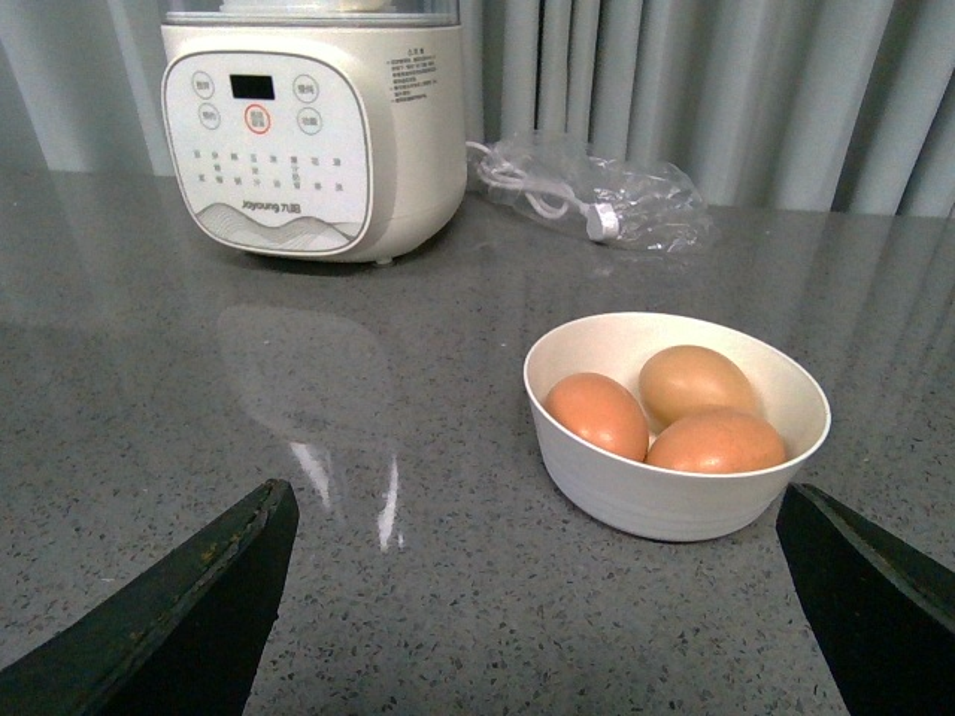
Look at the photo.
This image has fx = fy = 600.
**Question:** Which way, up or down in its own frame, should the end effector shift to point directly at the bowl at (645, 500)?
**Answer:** down

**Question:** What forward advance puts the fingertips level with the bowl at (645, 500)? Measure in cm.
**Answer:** 8.0 cm

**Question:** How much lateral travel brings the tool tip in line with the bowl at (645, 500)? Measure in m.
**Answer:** right 0.050 m

